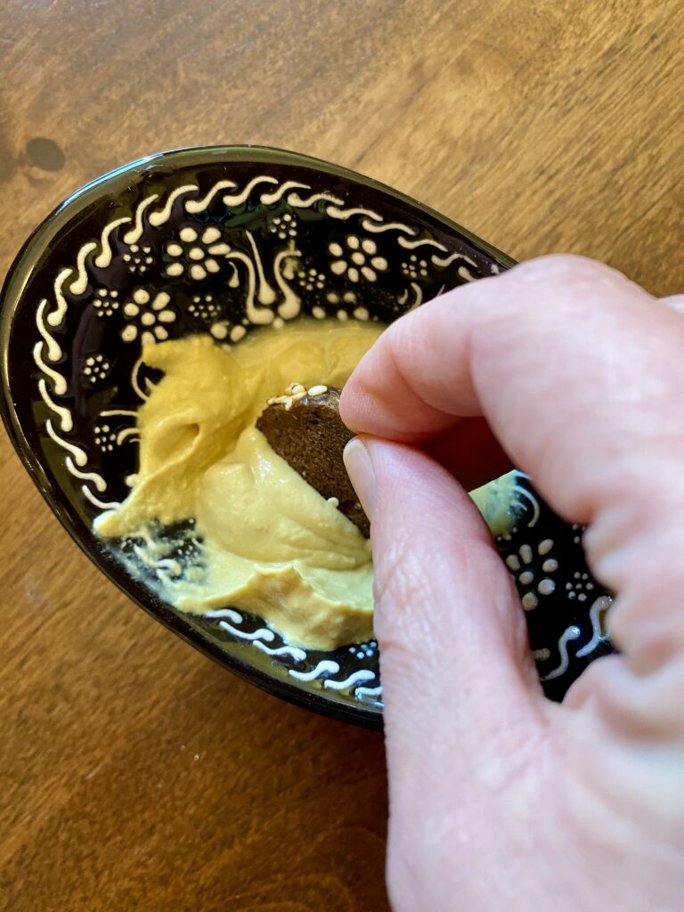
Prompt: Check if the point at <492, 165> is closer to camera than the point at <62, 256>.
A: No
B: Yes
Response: A

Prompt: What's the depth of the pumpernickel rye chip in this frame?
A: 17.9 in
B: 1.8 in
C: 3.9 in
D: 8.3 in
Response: D

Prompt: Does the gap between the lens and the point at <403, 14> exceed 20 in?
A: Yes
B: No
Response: B

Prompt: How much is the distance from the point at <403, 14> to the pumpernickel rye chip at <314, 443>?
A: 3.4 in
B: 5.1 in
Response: A

